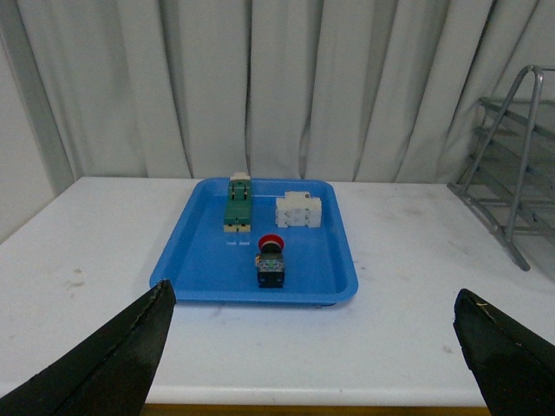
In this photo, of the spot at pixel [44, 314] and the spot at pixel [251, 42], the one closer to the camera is the spot at pixel [44, 314].
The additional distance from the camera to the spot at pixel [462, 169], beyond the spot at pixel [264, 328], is 31.3 cm.
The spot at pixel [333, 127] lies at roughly 67.9 cm from the camera.
